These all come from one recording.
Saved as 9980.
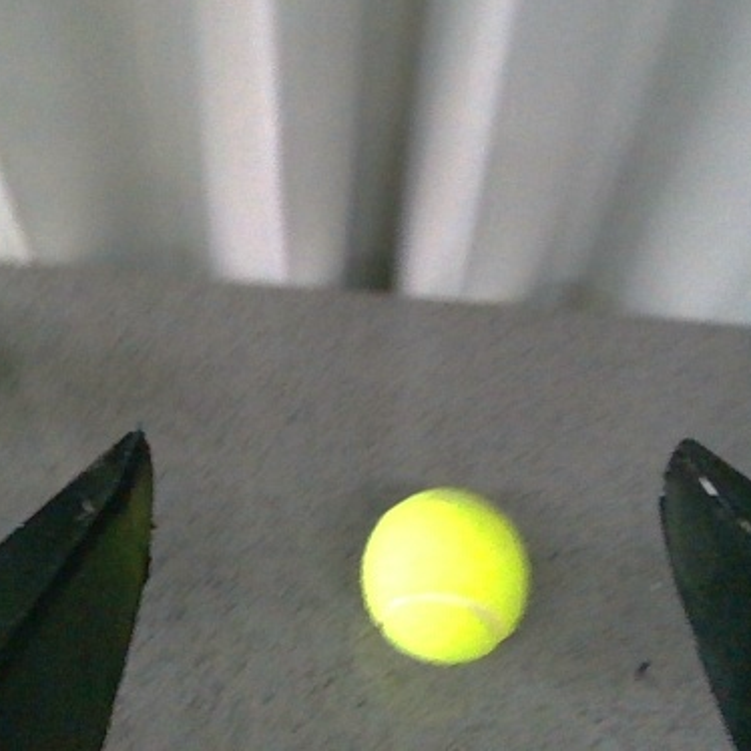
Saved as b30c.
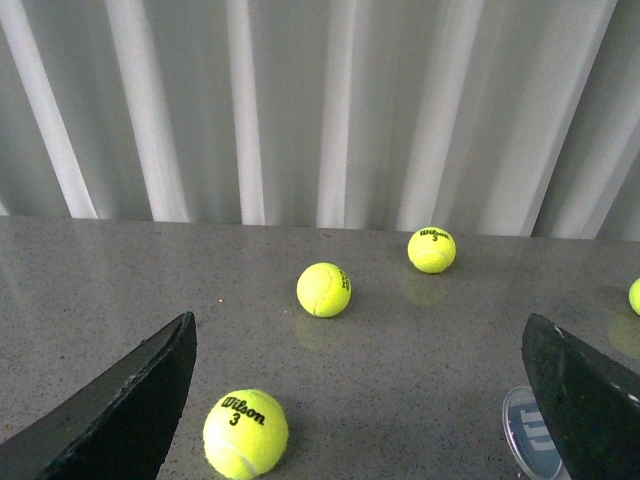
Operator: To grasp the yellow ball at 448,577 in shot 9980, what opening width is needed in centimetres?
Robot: 6.9
